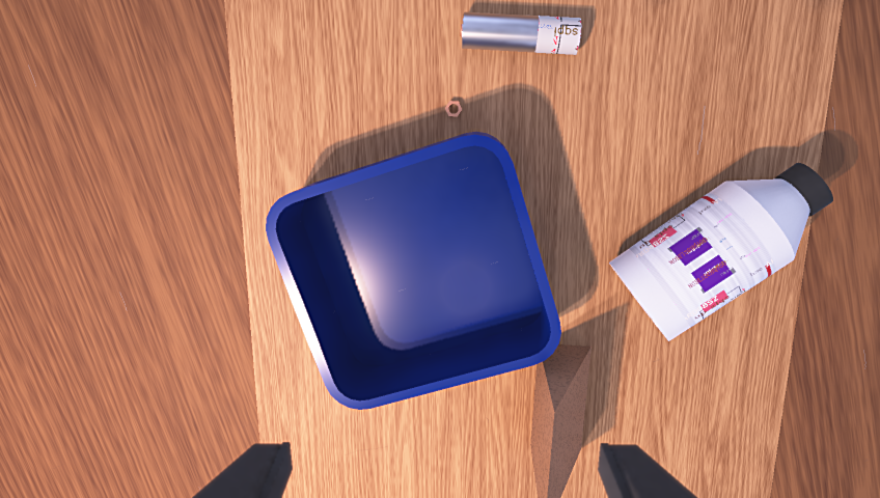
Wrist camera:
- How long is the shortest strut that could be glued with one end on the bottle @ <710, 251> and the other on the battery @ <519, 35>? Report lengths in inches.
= 4.6
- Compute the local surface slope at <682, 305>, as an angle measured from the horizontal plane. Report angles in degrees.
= 9
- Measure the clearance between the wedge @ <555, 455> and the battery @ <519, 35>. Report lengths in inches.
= 7.6
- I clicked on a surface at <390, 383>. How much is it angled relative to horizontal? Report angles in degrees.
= 90
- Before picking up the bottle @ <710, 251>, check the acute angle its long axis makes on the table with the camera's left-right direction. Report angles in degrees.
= 38
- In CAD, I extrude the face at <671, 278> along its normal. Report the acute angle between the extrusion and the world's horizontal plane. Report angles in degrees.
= 67
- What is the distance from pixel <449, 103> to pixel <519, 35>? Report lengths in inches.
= 2.3
